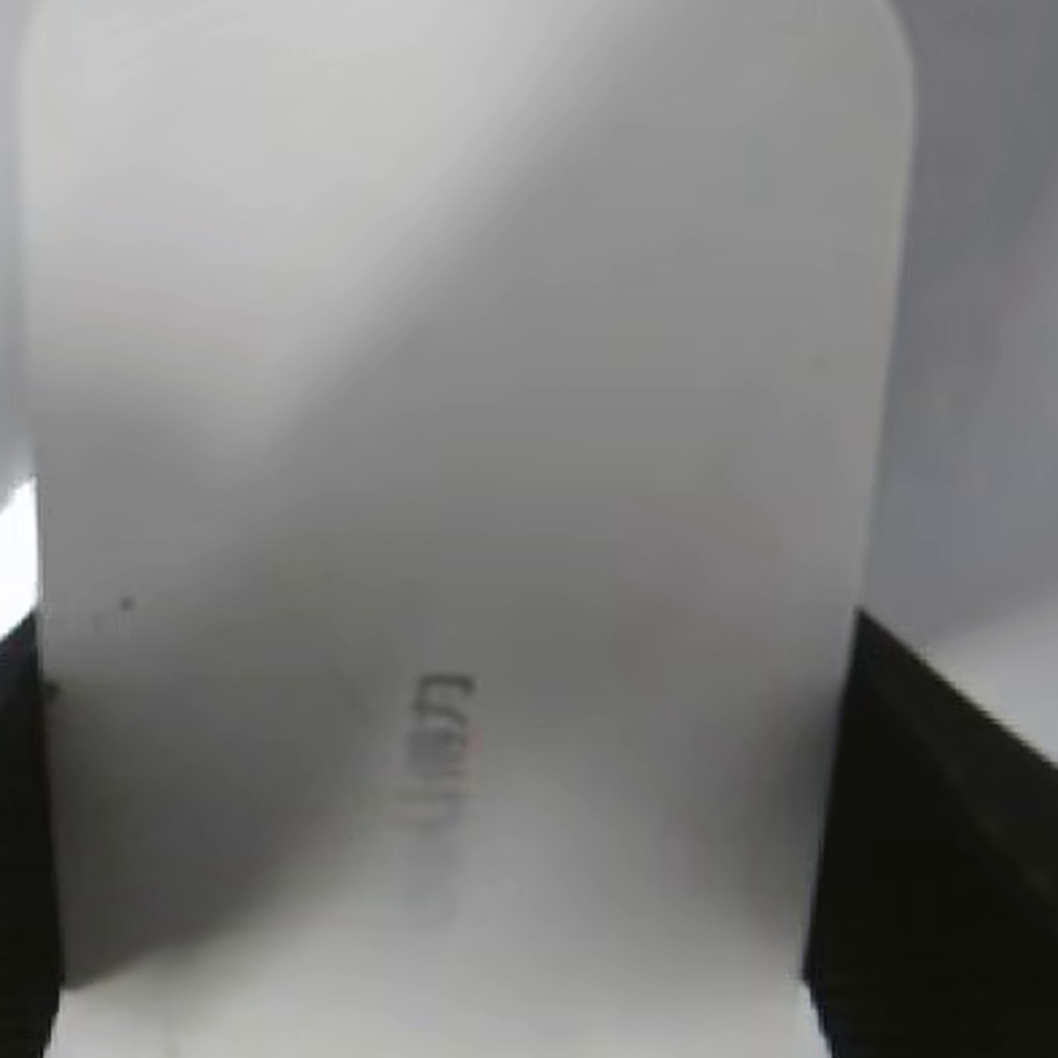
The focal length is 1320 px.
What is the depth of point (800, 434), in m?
0.10
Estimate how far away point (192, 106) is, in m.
0.09
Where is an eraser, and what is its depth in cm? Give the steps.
Location: (440, 424)
Edges: (39, 484), (873, 484)
Apparent size = 873 - 39 = 834 px
True size ≈ 6.3 cm
Distance = focal length × true size / apparent size = 1320 × 6.3 / 834 = 10.0 cm
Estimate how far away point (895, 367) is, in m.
0.13
